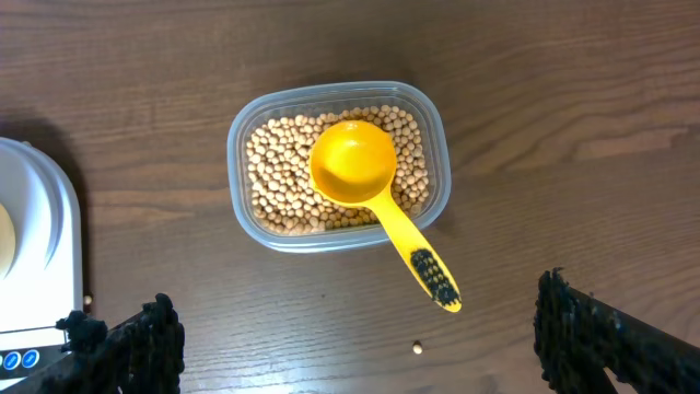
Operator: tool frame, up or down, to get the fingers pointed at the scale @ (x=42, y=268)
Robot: down
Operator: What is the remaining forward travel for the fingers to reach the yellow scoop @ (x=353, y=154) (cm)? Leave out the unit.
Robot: 18.6
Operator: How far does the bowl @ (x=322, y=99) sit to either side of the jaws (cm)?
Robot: left 2.0
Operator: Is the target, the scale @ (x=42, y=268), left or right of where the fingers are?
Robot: left
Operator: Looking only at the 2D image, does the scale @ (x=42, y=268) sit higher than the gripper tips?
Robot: yes
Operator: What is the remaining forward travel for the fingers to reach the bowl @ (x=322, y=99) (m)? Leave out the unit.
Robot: 0.202
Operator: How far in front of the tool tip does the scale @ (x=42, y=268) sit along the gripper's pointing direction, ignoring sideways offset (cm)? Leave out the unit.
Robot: 15.7
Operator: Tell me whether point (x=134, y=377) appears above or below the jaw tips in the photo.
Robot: below
